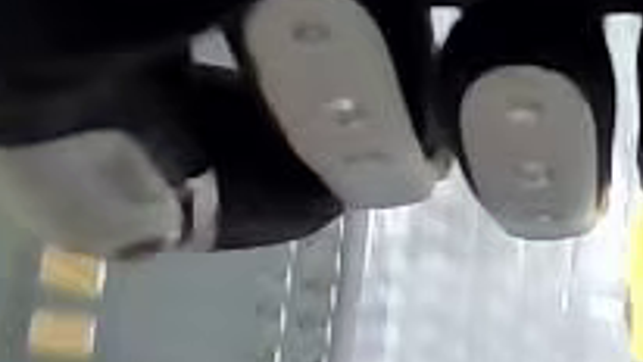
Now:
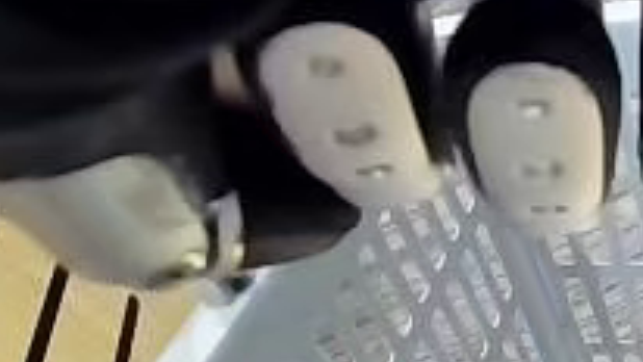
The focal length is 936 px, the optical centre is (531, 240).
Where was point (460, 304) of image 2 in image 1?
out of view
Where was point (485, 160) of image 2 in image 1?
on the gripper
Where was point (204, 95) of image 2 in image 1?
on the gripper
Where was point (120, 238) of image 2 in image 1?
on the gripper
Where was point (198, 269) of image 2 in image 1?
on the gripper
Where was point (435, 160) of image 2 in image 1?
on the gripper
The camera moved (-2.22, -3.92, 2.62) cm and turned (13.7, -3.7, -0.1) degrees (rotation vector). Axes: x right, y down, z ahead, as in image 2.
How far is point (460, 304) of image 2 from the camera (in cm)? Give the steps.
Same point in image 1: out of view, so can't triangulate
Depth by eye ~ 32.7 cm
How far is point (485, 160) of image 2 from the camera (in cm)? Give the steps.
Same point in image 1: it moves with the camera, so can't triangulate
Depth by eye ~ 9.1 cm
